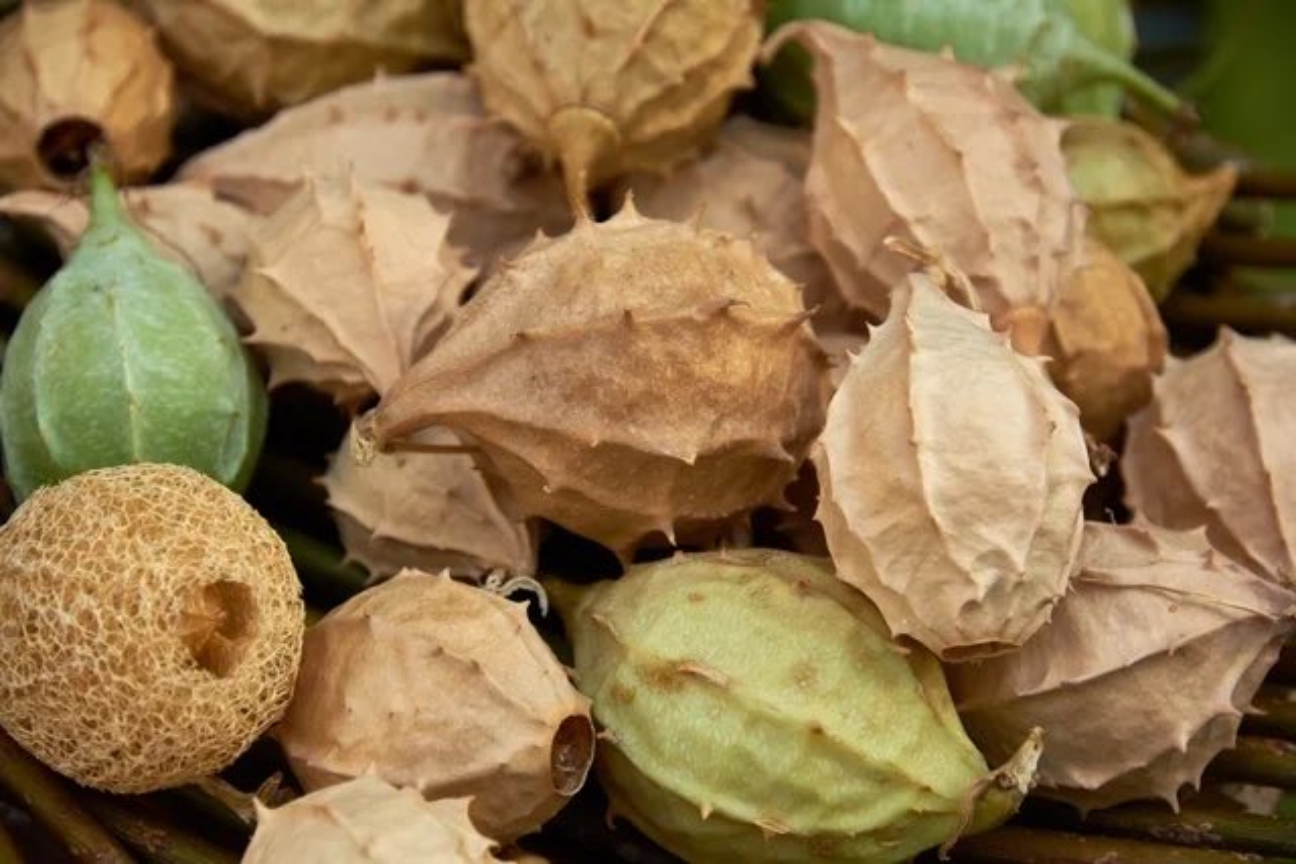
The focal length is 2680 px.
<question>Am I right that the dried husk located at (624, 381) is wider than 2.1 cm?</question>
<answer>Yes</answer>
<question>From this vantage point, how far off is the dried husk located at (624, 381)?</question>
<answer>314 mm or so.</answer>
